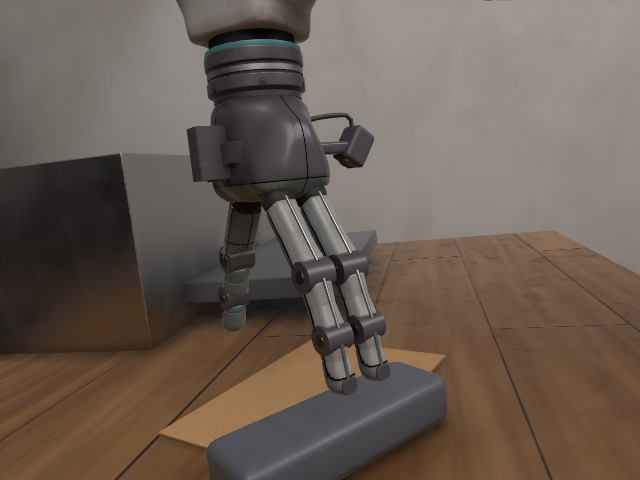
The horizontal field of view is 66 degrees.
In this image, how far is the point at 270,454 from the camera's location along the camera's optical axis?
0.278 metres

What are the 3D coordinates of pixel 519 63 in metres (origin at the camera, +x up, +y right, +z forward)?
(0.780, 0.882, 2.171)

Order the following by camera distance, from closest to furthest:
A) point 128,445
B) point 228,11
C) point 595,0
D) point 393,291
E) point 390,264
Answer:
1. point 228,11
2. point 128,445
3. point 393,291
4. point 390,264
5. point 595,0

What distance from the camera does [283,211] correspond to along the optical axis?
0.878 ft

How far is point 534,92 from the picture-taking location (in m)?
2.177

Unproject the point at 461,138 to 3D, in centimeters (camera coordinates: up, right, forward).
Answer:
(46.9, 65.3, 226.9)

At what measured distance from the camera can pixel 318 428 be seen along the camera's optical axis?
0.985 ft

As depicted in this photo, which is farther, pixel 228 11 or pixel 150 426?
pixel 150 426

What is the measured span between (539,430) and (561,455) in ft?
0.100

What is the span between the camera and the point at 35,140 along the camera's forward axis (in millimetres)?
2729

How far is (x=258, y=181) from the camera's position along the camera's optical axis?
26.8 cm

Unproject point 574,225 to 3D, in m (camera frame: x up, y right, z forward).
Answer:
(0.066, 1.153, 2.226)

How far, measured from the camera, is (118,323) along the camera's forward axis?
605 mm

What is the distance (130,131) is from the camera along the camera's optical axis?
2604 mm

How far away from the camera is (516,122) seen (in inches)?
87.02

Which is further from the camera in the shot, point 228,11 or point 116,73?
point 116,73

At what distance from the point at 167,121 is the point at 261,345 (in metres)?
2.230

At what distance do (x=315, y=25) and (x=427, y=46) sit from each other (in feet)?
1.757

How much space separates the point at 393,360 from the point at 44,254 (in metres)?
0.447

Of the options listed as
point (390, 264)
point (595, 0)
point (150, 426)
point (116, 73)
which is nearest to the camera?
point (150, 426)

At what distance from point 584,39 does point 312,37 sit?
1196 mm

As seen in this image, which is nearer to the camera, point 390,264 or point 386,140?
point 390,264

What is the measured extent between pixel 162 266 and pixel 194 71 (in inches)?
82.27
